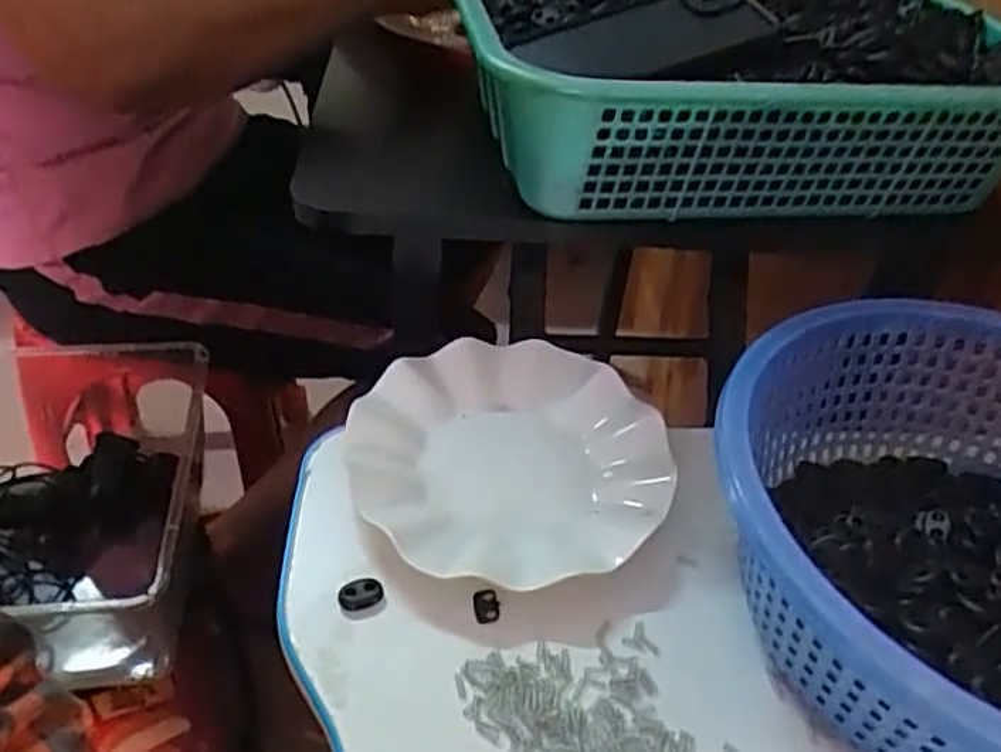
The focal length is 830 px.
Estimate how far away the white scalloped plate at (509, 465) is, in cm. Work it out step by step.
Edge pixels: (345, 465), (675, 465)
True size ≈ 18.7 cm
Size in pixels = 675 - 345 = 330 px
Distance from the camera = focal length · true size / size in pixels = 830 · 18.7 / 330 = 47.0 cm
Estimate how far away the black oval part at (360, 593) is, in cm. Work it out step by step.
Edge pixels: (337, 595), (384, 595)
True size ≈ 2.3 cm
Size in pixels = 384 - 337 = 47 px
Distance from the camera = focal length · true size / size in pixels = 830 · 2.3 / 47 = 40.6 cm
